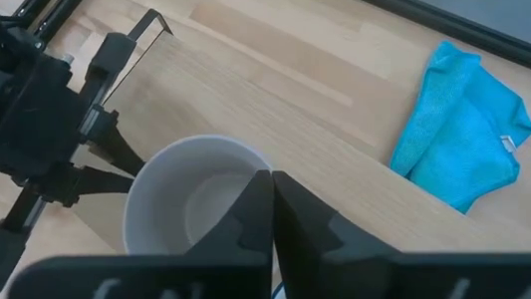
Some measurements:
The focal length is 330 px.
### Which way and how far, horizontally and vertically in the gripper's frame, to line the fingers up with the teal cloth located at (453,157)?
The in-plane displacement from the gripper axis to the teal cloth located at (453,157) amounts to 22.7 cm to the right and 10.4 cm down.

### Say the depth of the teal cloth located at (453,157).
In camera coordinates, the teal cloth has a depth of 37.5 cm.

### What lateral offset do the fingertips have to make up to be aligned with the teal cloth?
Compared with the fingertips, the teal cloth sits off to the side by 22.7 cm to the right.

